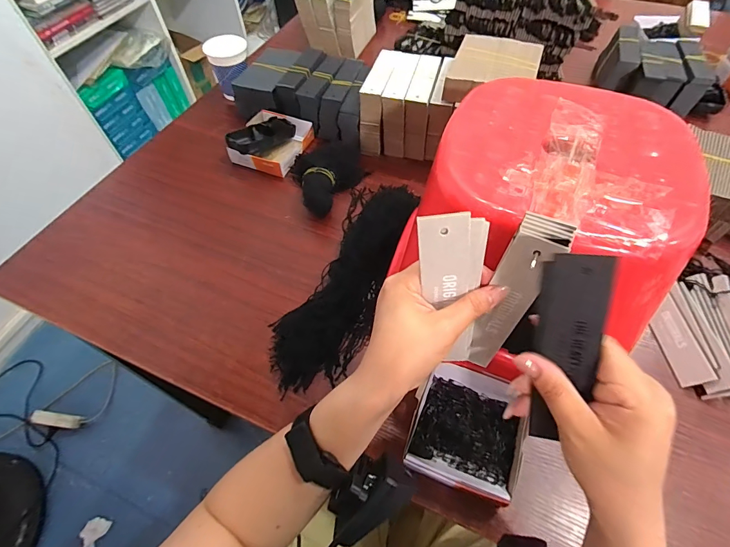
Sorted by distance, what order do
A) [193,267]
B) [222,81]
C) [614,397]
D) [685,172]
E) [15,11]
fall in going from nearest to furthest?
[614,397] → [685,172] → [193,267] → [222,81] → [15,11]

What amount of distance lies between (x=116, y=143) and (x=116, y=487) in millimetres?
1182

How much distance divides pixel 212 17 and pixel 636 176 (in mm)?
2085

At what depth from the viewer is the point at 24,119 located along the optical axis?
1103mm

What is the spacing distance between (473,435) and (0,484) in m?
1.350

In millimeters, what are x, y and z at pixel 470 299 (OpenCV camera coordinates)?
(70, 17, 257)

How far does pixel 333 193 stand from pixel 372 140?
0.121 m

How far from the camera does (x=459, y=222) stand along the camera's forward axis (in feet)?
0.762

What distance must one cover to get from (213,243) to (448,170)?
0.391 m

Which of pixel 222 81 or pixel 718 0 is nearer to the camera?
pixel 222 81

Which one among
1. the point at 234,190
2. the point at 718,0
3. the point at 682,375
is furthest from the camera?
the point at 718,0

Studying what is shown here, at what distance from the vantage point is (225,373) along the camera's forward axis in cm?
45.0

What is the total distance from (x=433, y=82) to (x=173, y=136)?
468mm

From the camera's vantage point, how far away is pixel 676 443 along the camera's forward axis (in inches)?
15.18

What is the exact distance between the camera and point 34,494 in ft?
3.403

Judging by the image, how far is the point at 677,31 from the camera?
2.708 ft

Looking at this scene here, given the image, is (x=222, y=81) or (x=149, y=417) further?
(x=149, y=417)

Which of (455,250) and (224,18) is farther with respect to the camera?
(224,18)

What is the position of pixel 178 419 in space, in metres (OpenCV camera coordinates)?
(-0.548, 0.431, 1.141)

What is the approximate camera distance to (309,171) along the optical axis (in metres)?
0.573

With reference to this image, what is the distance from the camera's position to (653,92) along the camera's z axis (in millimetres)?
642

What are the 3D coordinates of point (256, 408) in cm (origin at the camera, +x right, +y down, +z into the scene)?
(-11.6, 14.5, 41.6)

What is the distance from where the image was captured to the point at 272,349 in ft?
1.457
